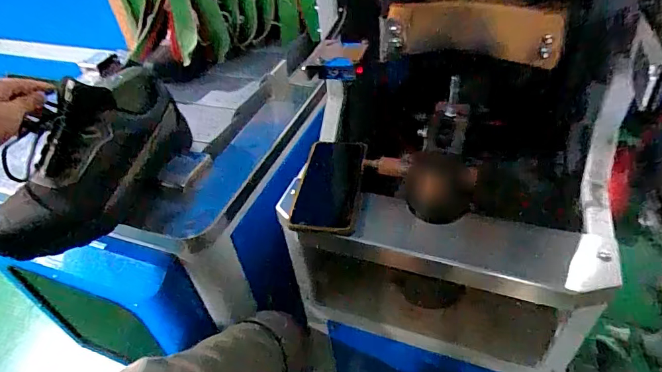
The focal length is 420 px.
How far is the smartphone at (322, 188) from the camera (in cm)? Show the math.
Opposite edges: (333, 142), (320, 232)
True size across the view ≈ 11.9 cm
Size in the image = sqrt((333 - 320)^2 + (232 - 142)^2) = 91 px
Depth = focal length * true size / size in the image = 420 * 11.9 / 91 = 54.9 cm
